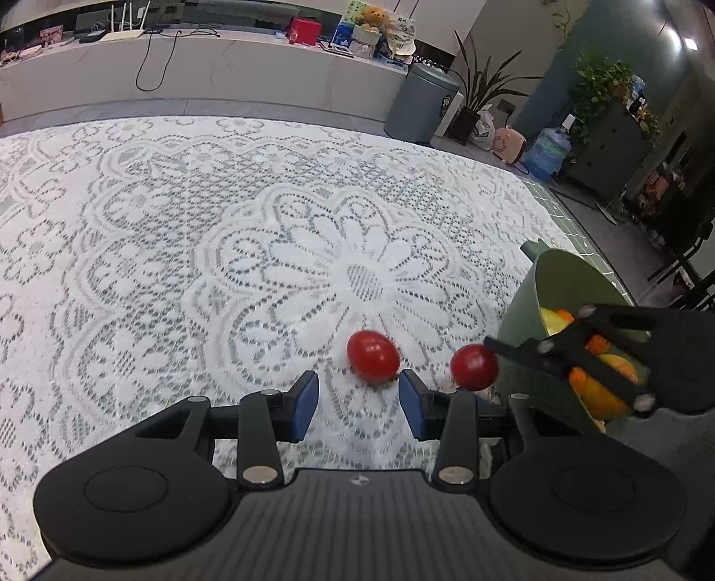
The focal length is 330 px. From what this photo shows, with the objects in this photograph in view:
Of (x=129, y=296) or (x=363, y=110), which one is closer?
(x=129, y=296)

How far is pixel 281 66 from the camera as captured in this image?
120.4 centimetres

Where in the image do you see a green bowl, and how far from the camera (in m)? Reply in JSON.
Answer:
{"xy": [527, 308], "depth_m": 0.191}

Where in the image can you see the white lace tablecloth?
[223,250]

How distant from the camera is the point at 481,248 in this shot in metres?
0.35

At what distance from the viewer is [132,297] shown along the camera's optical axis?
18.0 centimetres

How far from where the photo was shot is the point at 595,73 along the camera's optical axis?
5.308ft

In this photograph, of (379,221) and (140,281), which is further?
(379,221)

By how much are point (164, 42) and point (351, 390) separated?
154.6cm

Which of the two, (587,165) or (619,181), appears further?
(619,181)

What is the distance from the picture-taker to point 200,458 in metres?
0.06

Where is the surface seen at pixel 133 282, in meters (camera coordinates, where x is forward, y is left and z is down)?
(0.186, 0.150, -0.011)

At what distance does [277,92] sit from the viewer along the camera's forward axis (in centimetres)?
130.7

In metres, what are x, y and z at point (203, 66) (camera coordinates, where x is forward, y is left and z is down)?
(1.066, 0.674, -1.004)

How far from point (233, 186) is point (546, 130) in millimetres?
2519

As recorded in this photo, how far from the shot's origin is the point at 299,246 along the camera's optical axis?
259 millimetres

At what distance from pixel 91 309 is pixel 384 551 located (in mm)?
215

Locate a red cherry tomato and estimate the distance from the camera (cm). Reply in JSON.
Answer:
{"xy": [373, 356], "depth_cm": 19.3}

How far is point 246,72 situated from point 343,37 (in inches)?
22.17

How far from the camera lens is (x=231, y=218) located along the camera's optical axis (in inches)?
9.92

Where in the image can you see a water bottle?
(547, 151)

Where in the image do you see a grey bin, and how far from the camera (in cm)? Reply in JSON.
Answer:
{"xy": [420, 104], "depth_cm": 135.6}
